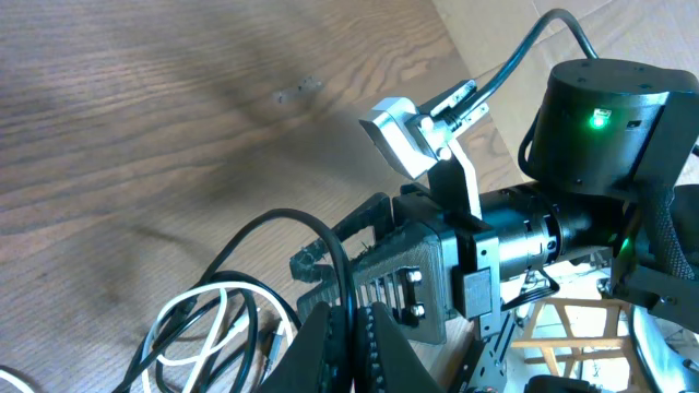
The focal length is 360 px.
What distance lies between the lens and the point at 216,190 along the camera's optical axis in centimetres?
33.0

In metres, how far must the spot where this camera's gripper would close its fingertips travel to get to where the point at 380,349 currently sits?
0.028

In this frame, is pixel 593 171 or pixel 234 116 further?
pixel 234 116

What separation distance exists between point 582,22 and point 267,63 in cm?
58.7

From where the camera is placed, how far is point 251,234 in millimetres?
341

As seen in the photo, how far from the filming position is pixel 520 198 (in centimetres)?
21.6

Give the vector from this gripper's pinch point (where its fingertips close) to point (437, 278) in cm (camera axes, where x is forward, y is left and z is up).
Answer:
(8.0, -4.3, -0.7)

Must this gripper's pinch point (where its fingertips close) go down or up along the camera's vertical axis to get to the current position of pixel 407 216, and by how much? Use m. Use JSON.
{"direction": "up", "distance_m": 0.022}

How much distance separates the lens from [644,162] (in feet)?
0.569

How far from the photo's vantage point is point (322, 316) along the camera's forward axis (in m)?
0.083

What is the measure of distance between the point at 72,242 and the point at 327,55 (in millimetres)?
369

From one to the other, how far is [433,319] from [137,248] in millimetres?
230

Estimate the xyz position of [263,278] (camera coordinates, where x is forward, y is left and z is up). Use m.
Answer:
(0.338, 0.084, -0.078)

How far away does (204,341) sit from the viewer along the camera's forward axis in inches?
11.35

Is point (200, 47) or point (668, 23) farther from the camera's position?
point (668, 23)

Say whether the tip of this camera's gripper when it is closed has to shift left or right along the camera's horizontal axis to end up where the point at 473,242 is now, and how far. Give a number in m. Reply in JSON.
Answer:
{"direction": "right", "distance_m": 0.059}

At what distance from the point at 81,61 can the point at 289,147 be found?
19.7 cm

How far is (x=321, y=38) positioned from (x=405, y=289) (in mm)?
411

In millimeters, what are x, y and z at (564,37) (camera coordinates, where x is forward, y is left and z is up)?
(667, -403, 303)

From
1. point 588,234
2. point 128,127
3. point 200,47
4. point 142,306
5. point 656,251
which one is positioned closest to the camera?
point 656,251

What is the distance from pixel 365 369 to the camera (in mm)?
75

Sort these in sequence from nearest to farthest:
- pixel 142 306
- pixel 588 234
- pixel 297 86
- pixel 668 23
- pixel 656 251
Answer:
1. pixel 656 251
2. pixel 588 234
3. pixel 142 306
4. pixel 297 86
5. pixel 668 23

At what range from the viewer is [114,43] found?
30.4 cm

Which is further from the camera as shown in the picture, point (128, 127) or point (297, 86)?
point (297, 86)

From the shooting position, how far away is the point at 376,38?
582mm

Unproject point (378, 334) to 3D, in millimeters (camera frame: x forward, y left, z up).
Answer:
(74, -6, -29)

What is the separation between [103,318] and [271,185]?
0.598 ft
